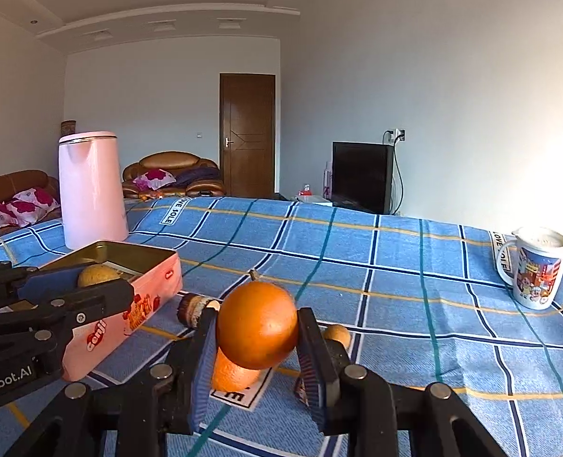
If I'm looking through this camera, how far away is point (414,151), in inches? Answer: It's 61.5 in away.
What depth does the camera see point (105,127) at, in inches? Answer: It's roughly 144.2 in from the lens.
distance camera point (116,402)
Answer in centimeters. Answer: The depth is 5.9 cm.
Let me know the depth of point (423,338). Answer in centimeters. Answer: About 24.7 cm from the camera.
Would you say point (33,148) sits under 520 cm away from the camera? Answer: Yes.
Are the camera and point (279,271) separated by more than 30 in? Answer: No.
